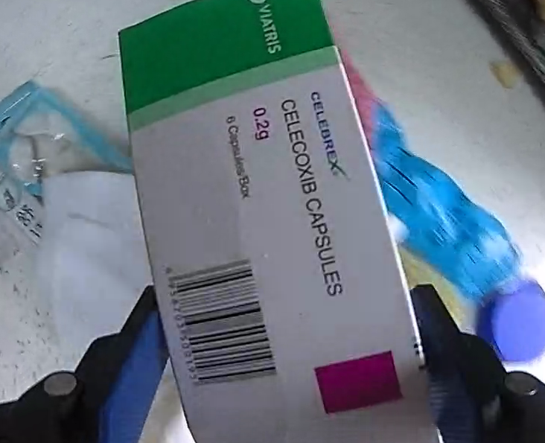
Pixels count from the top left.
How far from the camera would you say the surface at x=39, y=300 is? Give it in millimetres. 209
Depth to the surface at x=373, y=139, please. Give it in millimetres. 217
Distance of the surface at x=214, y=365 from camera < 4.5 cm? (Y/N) N
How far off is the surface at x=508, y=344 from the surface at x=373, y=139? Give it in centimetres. 13.2
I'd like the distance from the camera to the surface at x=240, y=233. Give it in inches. 4.1
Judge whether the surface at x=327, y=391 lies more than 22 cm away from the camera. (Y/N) N
